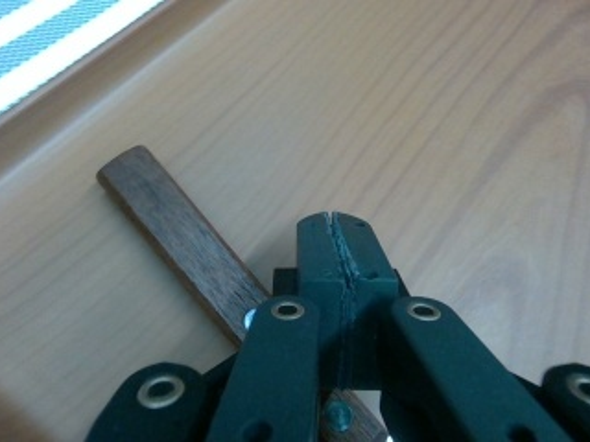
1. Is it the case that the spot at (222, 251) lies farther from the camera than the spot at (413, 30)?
No.
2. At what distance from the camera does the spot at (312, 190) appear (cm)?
~12.6 cm.
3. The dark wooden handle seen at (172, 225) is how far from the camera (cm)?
~10.8 cm.
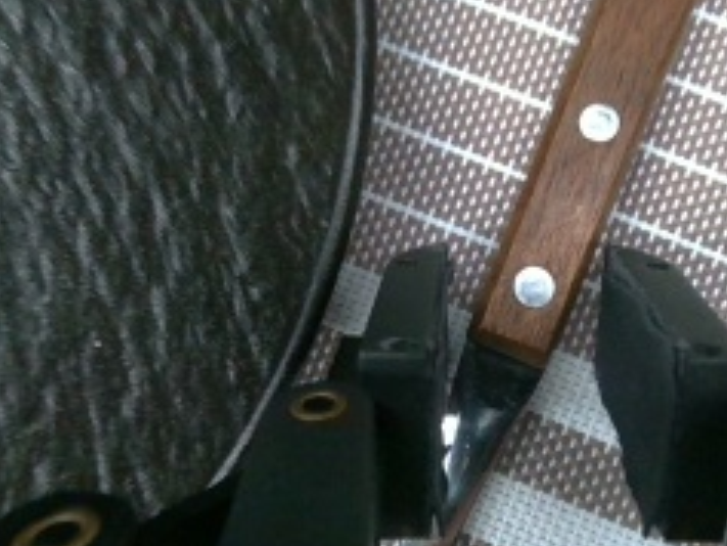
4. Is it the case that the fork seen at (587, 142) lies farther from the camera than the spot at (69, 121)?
No.
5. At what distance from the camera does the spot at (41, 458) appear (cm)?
~11.3 cm.
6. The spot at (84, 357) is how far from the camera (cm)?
~11.4 cm.
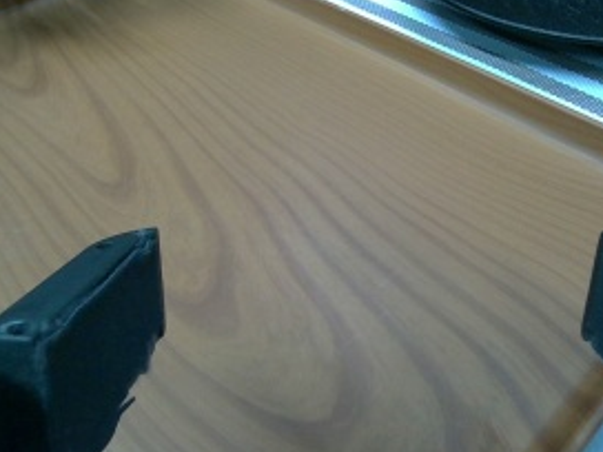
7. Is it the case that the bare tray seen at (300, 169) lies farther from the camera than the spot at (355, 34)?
No.
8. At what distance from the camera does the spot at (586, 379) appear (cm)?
~12.6 cm.
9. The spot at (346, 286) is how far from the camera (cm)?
~15.3 cm.
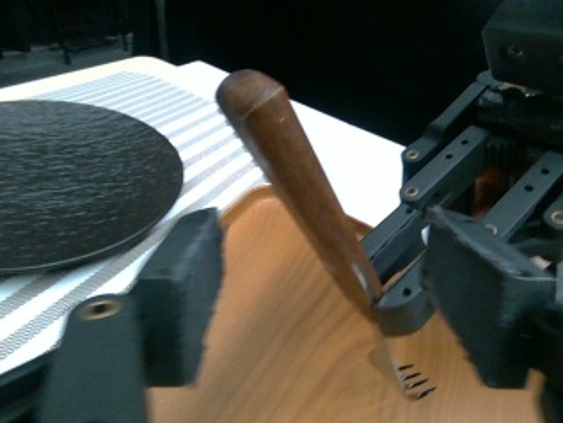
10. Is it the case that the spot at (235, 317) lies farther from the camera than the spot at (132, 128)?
No.
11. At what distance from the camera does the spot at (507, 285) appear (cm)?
~6.7 cm.
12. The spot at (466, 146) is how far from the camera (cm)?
~16.7 cm.
